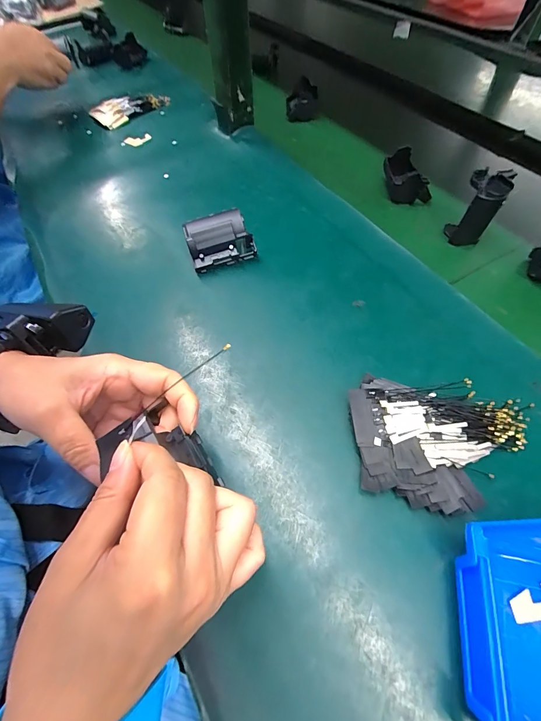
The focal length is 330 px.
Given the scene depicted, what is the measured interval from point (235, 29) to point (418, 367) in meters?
0.480

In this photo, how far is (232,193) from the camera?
1.442 ft

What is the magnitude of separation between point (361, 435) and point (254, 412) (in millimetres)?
88

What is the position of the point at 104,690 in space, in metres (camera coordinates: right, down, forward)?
(-0.058, 0.116, 0.117)

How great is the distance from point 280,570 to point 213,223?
315 millimetres

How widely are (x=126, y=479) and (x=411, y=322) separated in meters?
0.276

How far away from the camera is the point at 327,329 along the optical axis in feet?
1.052

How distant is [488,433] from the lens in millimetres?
248

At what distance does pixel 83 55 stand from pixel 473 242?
0.840 m

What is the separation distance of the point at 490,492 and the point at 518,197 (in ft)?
1.465

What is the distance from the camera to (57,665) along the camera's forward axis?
11.4 centimetres

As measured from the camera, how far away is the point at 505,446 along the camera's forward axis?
24.8 centimetres

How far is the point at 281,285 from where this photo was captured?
1.166 ft

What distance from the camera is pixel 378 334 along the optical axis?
1.031 ft

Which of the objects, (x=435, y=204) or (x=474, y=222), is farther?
(x=435, y=204)

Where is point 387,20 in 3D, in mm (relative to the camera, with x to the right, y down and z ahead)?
(295, -855, 838)

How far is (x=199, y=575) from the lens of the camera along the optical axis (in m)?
0.136

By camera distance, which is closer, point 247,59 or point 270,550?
point 270,550

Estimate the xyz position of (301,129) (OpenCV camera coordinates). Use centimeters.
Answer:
(5.1, -37.6, 54.3)

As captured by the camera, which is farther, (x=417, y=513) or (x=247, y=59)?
(x=247, y=59)

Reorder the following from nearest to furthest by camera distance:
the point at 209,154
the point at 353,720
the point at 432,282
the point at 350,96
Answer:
the point at 353,720 → the point at 432,282 → the point at 209,154 → the point at 350,96

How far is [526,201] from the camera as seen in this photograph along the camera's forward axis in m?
0.466

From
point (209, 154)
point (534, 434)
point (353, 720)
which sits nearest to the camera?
point (353, 720)
